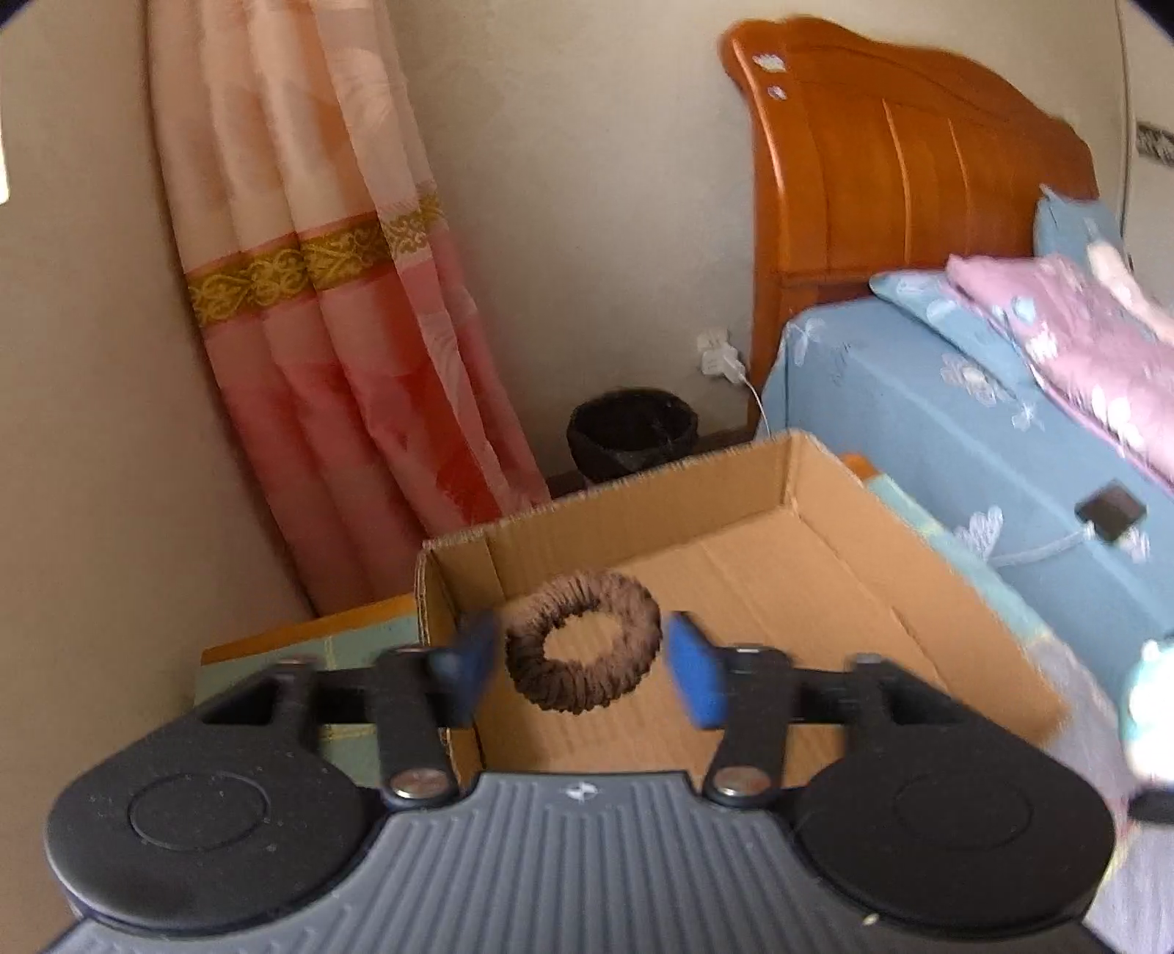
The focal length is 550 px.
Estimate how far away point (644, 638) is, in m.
0.141
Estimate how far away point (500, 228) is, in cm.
89.9
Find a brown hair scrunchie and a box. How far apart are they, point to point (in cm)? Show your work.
Brown hair scrunchie: pixel (552, 684), depth ~ 13.8 cm
Box: pixel (768, 541), depth ~ 34.9 cm
Offset across the image ~ 13.4 cm
Depth offset = 34.9 - 13.8 = 21.1 cm
Distance = sqrt(offset across the image**2 + depth offset**2) = sqrt(13.4**2 + 21.1**2) = 25.0 cm
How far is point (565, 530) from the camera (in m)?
0.321
